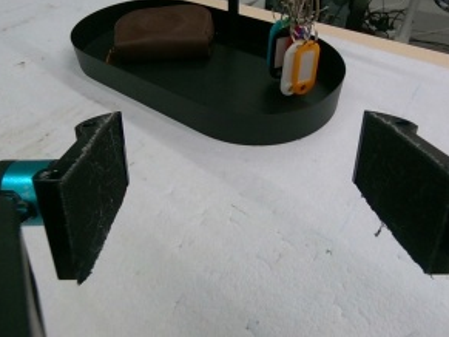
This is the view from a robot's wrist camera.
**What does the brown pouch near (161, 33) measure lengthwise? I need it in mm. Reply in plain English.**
The actual length of the brown pouch near (161, 33) is close to 105 mm.

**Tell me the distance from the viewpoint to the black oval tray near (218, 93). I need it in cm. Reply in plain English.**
The distance from the camera to the black oval tray near (218, 93) is 31.3 cm.

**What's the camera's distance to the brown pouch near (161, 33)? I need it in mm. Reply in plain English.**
The estimated depth of the brown pouch near (161, 33) from the camera is 351 mm.

